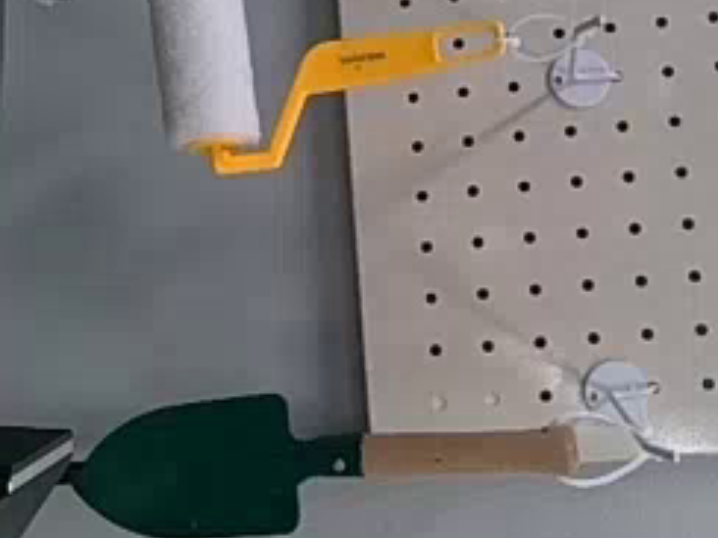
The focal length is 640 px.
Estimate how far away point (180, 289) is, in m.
0.406
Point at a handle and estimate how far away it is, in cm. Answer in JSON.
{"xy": [516, 451], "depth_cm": 25.7}
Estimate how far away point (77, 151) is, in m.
0.423
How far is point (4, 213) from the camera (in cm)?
42.4
